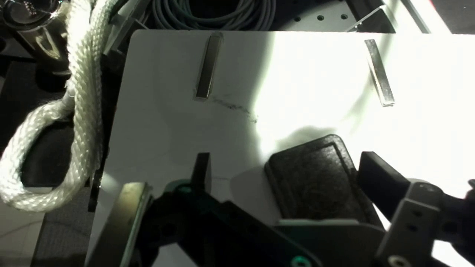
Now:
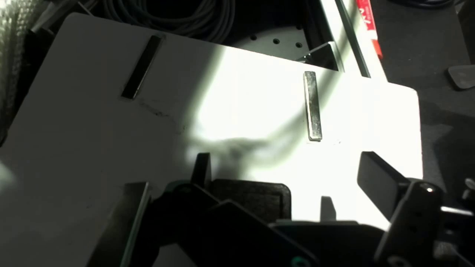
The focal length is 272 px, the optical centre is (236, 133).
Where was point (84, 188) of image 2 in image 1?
hidden
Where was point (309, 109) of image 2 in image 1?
[376, 77]
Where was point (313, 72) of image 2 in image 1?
[372, 40]
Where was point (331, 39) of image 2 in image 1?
[382, 3]
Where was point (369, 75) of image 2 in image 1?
[428, 31]
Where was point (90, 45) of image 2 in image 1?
[158, 56]
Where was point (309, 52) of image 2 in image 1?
[360, 21]
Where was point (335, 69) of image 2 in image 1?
[392, 31]
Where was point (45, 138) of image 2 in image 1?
[141, 145]
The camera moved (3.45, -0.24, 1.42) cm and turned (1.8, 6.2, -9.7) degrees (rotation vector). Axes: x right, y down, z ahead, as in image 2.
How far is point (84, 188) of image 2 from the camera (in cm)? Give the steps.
Same point in image 1: hidden, so can't triangulate
Estimated depth: about 17.9 cm
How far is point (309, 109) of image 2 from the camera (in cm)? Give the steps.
Same point in image 1: (376, 77)
Lens distortion: small
Without the rotation = (376, 77) rotated by (-1.8, -6.2, 9.7) degrees = (346, 109)
Disparity in x = 346 - 309 = 37 px
Pixels from centre = 346 - 236 = 110 px
Depth = (focal length * move right - pixels from centre * move ahead) / disparity = (272 * 3.45 - 110 * 1.42) / 37 = (938.4 - 156.2) / 37 = 782.2 / 37 = 21.1 cm
